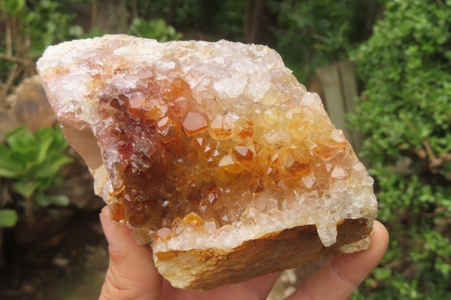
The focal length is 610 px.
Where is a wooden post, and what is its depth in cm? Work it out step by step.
Location: (340, 97)
Edge pixels: (334, 64), (355, 152)
Size in the image = √((355 − 334)² + (152 − 64)²) = 90 px
Real size ≈ 32.0 cm
Depth = focal length × real size / size in the image = 610 × 32.0 / 90 = 216.9 cm
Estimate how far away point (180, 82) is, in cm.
115.1
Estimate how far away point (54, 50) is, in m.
1.201
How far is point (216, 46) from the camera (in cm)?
121.1
